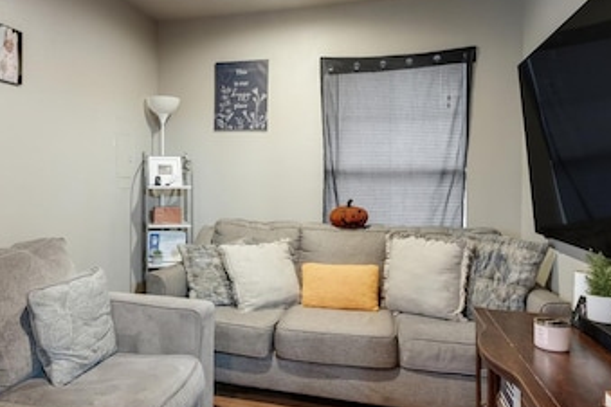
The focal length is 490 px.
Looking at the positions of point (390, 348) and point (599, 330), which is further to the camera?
point (390, 348)

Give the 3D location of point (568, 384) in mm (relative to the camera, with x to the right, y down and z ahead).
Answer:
(706, 501, 1547)

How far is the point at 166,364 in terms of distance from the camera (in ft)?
6.29

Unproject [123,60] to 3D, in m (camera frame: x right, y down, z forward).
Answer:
(-1.28, -1.00, 3.22)

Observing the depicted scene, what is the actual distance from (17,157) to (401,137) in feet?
8.22

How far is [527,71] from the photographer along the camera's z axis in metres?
2.48

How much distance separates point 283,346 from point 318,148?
1.57 metres

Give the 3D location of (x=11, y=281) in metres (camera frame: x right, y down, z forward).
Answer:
(-1.14, 0.31, 1.73)

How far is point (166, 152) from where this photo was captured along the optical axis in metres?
3.78

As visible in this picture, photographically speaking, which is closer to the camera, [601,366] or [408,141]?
[601,366]

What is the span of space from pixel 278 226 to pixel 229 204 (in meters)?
0.53

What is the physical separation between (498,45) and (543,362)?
7.86 feet

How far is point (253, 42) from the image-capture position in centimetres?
369

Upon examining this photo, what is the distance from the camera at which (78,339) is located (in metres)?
1.79

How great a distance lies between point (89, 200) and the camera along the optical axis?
281 centimetres

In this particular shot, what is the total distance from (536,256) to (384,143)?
1.23 meters

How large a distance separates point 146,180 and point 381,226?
172 cm

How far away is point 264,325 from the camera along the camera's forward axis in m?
2.68

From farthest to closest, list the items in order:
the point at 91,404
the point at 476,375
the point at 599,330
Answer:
1. the point at 476,375
2. the point at 599,330
3. the point at 91,404

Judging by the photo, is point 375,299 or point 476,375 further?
point 375,299

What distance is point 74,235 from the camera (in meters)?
2.65

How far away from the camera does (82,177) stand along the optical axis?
8.97 ft

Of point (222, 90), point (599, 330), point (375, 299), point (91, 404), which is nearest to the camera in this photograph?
point (91, 404)
